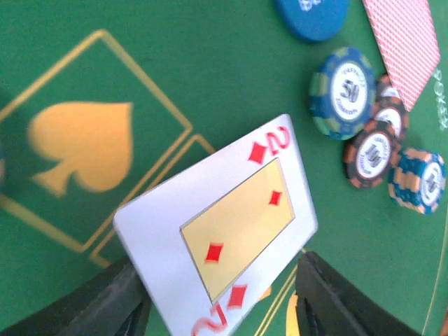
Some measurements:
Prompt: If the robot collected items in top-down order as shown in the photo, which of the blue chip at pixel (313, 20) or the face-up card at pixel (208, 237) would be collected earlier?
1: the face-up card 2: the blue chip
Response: 2

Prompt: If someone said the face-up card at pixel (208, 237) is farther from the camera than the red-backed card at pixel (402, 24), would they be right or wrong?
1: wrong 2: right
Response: 1

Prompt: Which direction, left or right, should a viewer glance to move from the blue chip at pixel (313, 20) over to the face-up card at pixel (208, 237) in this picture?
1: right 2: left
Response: 2

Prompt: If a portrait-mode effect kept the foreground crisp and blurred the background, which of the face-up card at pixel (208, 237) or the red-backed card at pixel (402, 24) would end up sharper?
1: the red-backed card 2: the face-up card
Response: 2

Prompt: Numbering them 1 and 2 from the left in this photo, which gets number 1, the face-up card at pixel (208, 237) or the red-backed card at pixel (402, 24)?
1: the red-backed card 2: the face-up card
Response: 2

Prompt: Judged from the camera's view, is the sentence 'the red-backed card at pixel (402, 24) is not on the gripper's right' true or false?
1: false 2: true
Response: 1

